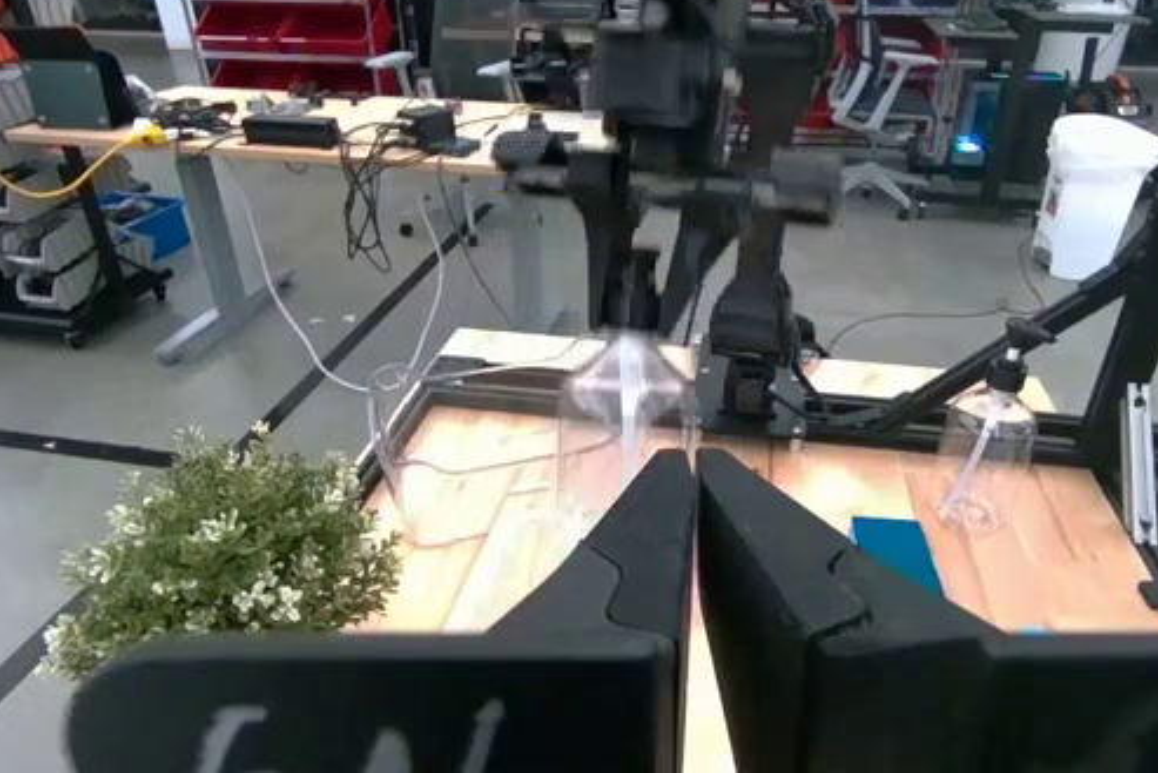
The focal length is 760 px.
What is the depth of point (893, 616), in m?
0.061
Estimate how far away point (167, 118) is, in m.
2.321
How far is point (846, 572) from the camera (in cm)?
6.9
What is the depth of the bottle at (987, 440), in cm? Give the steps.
Physical span ≈ 19.9 cm
Opposite edges: (970, 529), (1011, 324)
Span in pixels = √((1011 - 970)² + (529 - 324)²) = 209 px
Distance = focal length · physical span / span in pixels = 760 · 19.9 / 209 = 72.4 cm
